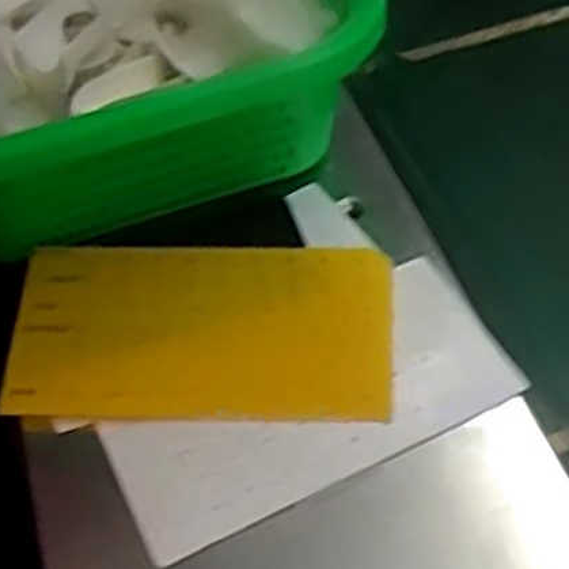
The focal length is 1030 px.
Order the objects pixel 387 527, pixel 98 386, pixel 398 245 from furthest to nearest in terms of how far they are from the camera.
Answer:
1. pixel 398 245
2. pixel 98 386
3. pixel 387 527

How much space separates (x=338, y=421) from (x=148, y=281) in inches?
4.93

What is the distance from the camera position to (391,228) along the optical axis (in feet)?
1.940

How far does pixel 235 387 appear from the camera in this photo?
0.507m

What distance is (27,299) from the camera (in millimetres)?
533

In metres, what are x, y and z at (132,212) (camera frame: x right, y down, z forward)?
(-0.084, -0.040, 0.566)

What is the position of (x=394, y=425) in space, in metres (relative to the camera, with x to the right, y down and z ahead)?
(0.052, 0.067, 0.492)

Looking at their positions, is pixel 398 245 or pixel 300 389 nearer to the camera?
pixel 300 389

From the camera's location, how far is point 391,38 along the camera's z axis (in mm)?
799

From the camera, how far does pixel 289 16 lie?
56.1cm

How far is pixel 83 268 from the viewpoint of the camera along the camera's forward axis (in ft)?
1.795

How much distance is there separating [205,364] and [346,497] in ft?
0.322

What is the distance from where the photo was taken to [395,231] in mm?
591

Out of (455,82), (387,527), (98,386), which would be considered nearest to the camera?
(387,527)

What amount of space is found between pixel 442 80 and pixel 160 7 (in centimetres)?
21.5

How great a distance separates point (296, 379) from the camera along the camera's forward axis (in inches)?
19.92

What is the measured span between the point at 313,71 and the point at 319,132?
0.242ft

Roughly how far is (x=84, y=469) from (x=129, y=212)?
0.147m

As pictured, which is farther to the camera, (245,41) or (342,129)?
(342,129)

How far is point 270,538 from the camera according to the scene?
0.465m

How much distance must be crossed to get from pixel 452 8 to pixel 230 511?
0.484 metres

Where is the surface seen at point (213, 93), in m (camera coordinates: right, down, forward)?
(-0.034, -0.092, 0.490)

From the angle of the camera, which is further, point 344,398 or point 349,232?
point 349,232
